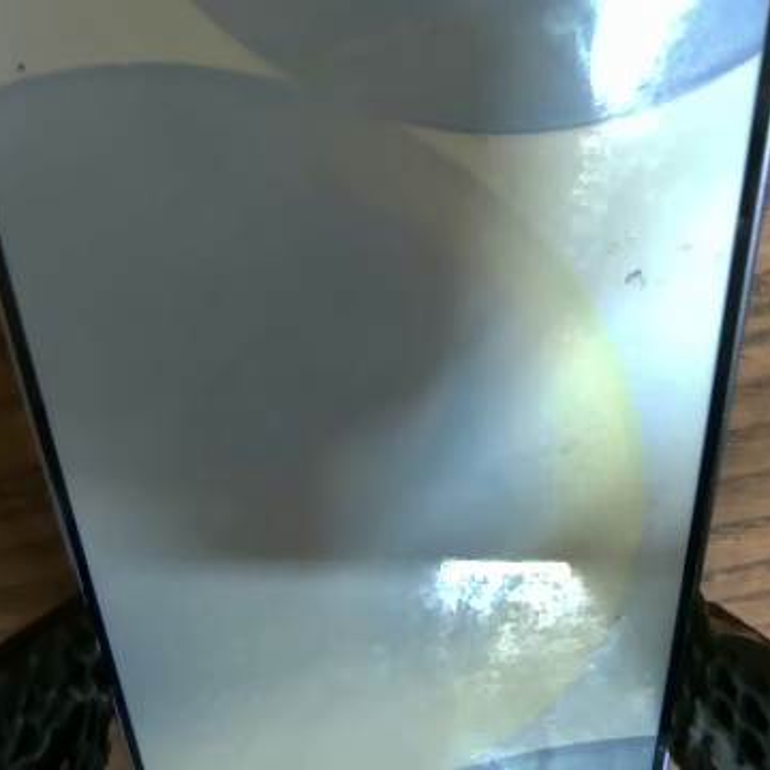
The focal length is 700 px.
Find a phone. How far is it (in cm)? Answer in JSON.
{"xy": [371, 221], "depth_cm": 6.4}
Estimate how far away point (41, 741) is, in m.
0.07
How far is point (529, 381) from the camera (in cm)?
7.0
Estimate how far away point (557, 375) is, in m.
0.07
